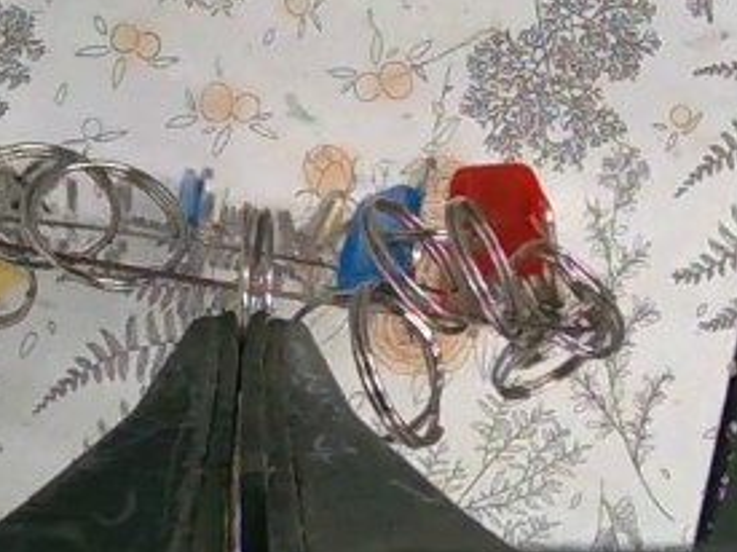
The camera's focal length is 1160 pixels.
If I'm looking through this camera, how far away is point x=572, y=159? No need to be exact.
about 0.40 m

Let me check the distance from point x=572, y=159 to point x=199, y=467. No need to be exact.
about 0.33 m

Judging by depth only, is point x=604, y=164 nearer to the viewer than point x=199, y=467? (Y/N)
N

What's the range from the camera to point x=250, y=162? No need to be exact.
about 0.38 m

